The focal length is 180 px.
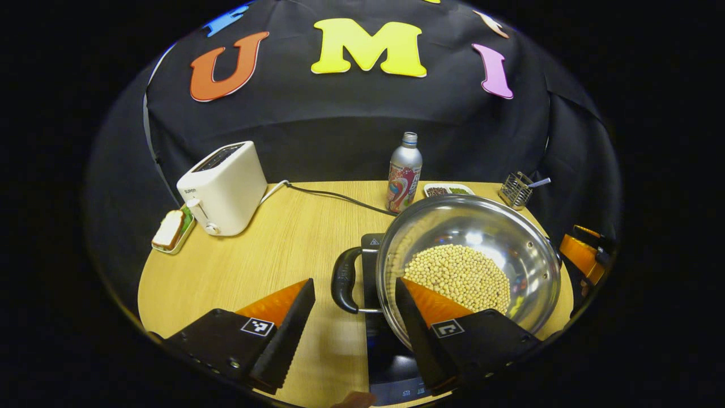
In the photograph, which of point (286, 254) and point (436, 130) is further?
point (436, 130)

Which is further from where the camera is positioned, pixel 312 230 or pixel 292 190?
pixel 292 190

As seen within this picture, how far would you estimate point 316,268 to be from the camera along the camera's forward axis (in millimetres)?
268

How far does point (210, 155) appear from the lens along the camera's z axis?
0.311 m

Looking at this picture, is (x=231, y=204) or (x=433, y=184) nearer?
(x=231, y=204)

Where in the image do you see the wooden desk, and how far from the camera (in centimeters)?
[283, 249], 29.8 centimeters

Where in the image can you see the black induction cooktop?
(391, 357)

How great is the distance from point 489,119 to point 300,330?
75.5 cm

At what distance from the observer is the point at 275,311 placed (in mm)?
85

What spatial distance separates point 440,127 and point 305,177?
50.9 centimetres

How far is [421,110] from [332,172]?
1.259ft

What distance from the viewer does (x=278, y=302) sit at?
0.317 feet

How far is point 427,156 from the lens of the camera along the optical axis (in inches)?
22.35

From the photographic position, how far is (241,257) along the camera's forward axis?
0.274m

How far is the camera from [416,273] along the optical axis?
21.2cm

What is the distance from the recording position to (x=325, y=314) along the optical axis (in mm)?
203

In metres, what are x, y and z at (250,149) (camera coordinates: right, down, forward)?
(-0.260, -0.154, 0.348)

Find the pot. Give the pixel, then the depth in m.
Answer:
(470, 266), 0.217 m

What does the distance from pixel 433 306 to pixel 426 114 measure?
1.893 ft

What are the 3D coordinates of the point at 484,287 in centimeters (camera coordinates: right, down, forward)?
(17.1, 12.6, 18.6)

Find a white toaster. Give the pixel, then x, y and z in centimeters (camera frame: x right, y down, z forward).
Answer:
(224, 187), at (-25.1, -4.3, 26.0)
